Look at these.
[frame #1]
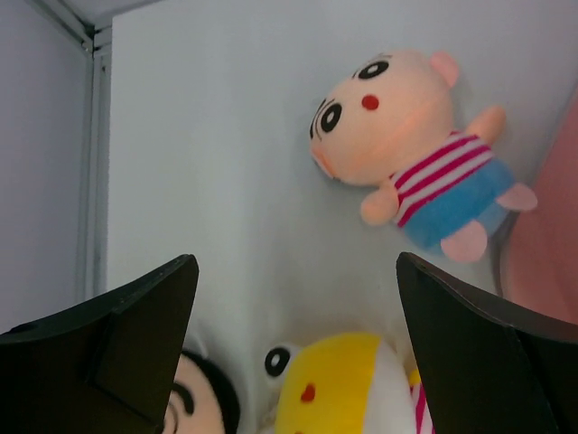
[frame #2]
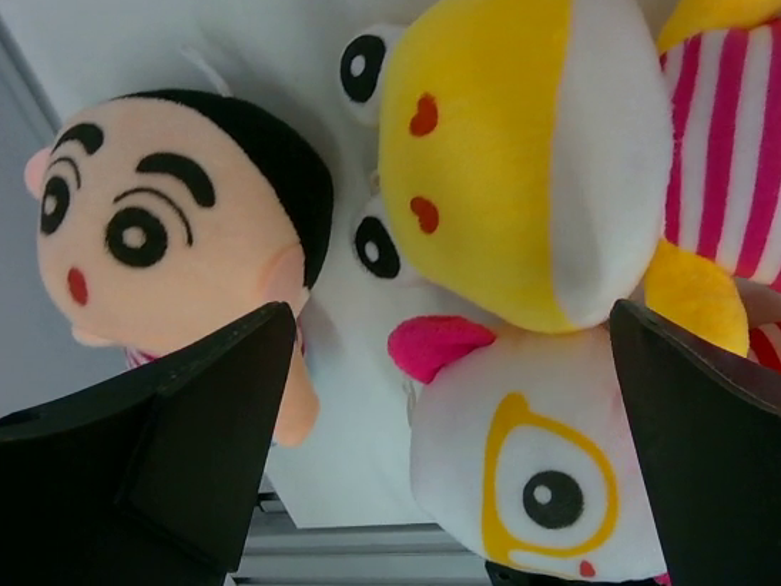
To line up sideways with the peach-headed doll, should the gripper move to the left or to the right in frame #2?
left
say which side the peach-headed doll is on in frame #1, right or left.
right
